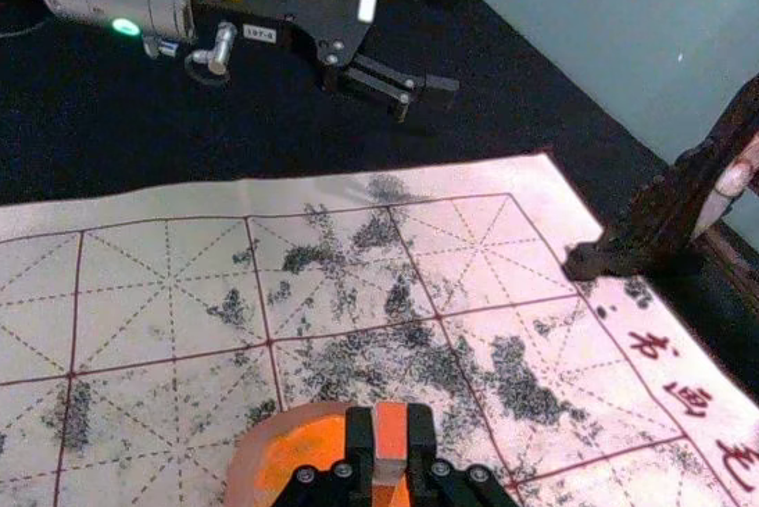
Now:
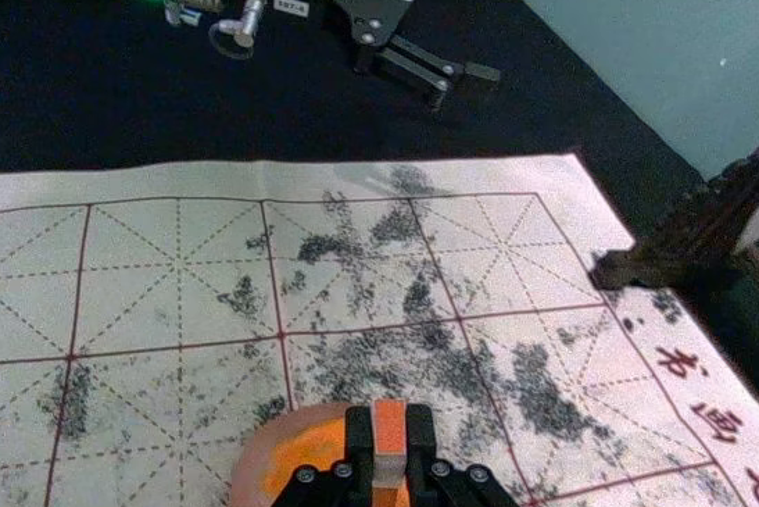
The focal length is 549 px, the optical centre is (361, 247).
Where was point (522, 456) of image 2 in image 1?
[502, 441]
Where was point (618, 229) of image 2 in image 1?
[589, 223]
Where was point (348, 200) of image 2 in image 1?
[329, 211]
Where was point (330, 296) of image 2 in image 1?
[315, 303]
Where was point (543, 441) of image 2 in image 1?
[521, 426]
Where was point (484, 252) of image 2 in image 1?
[461, 252]
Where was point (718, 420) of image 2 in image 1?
[688, 396]
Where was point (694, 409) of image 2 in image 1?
[666, 387]
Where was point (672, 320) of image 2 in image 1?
[643, 305]
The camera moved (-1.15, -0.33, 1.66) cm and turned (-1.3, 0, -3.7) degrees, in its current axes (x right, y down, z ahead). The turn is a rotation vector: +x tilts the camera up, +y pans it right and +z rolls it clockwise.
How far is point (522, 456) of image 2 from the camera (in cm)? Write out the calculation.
Same point in image 1: (502, 441)
Lens distortion: small
Corrected for the turn = (502, 441) rotated by (1.3, 0, 3.7) degrees = (489, 436)
Shift in x = 489 − 522 = -33 px
Pixels from centre = 489 − 361 = 128 px
Depth = (focal length × move right − pixels from centre × move ahead) / shift = (549 × (-1.15) − 128 × 1.66) / (-33) = (-631.35 − 212.48) / (-33) = -843.83 / (-33) = 25.6 cm
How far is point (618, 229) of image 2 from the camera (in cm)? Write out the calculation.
Same point in image 1: (589, 223)
Lens distortion: small
Corrected for the turn = (589, 223) rotated by (1.3, 0, 3.7) degrees = (591, 225)
Shift in x = 591 − 618 = -27 px
Pixels from centre = 591 − 361 = 230 px
Depth = (focal length × move right − pixels from centre × move ahead) / shift = (549 × (-1.15) − 230 × 1.66) / (-27) = (-631.35 − 381.8) / (-27) = -1013.15 / (-27) = 37.5 cm
